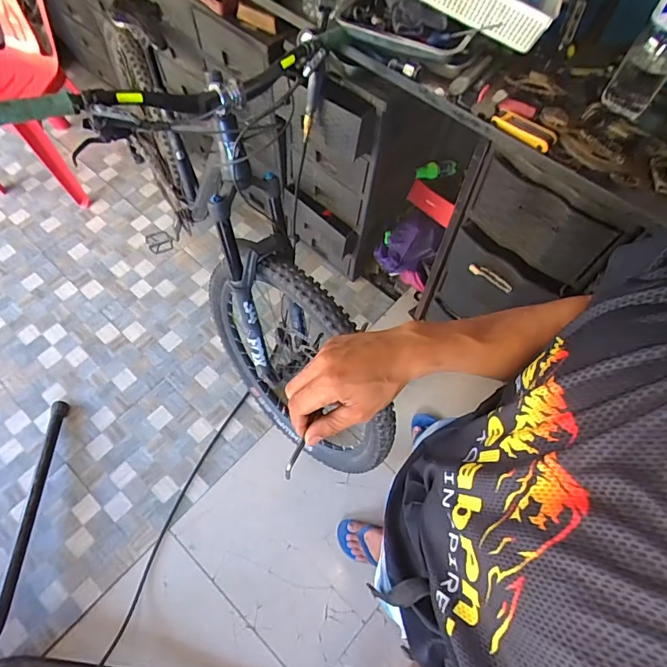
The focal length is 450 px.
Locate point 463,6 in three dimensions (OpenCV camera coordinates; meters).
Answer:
(0.250, -0.630, 0.860)

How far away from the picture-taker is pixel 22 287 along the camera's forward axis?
1.671 m

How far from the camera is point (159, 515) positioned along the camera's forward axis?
1330mm

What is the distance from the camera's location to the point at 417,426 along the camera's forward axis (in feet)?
4.684

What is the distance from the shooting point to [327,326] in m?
0.929

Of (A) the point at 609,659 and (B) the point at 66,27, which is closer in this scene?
(A) the point at 609,659

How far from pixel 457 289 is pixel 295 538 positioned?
0.867 m

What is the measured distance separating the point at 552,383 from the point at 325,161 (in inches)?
49.42

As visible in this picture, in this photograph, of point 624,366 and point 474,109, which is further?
point 474,109

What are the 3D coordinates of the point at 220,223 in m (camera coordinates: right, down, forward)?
(-0.234, -0.226, 0.920)

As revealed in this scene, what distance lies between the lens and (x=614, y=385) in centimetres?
24.8

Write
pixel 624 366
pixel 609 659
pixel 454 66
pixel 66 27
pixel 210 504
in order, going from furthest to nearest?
pixel 66 27 > pixel 210 504 > pixel 454 66 > pixel 624 366 > pixel 609 659

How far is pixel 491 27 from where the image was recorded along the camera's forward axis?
0.874 m

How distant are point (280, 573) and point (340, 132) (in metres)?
1.220

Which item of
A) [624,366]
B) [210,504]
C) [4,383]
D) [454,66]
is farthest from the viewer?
[4,383]

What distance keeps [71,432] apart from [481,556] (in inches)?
58.44

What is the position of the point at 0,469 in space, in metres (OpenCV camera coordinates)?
(-1.023, 0.419, 1.371)

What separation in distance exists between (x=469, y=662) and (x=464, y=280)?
1.016 meters

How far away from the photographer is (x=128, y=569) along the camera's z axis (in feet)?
4.158

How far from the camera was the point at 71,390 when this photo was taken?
1497 mm

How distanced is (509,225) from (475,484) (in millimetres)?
837

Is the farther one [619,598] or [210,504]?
[210,504]

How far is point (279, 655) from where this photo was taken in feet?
3.890
